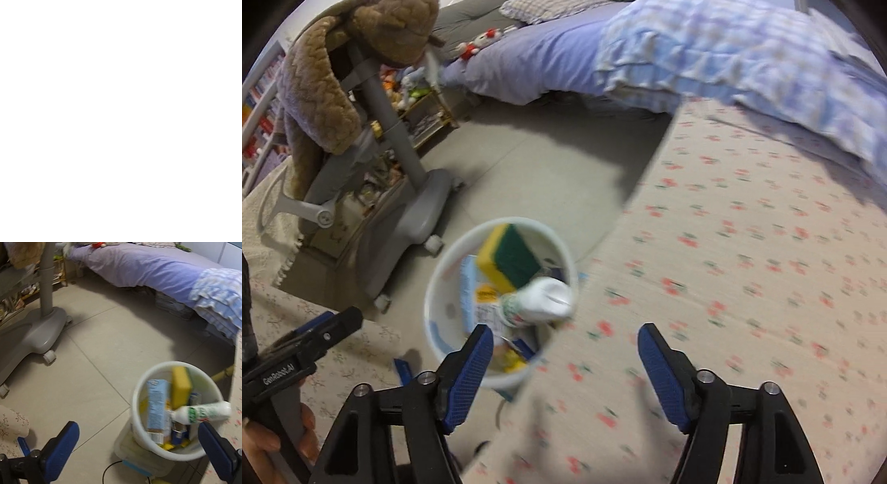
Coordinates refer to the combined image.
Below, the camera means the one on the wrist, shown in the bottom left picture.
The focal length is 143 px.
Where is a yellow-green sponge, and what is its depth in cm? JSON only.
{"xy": [181, 388], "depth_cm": 24.4}
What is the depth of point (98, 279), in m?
1.12
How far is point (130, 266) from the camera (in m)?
0.64
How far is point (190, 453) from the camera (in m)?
0.21
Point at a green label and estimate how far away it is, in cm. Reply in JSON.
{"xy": [202, 414], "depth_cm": 23.1}
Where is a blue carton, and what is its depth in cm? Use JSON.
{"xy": [155, 406], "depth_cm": 25.2}
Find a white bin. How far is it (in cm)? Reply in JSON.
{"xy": [144, 441], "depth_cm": 20.1}
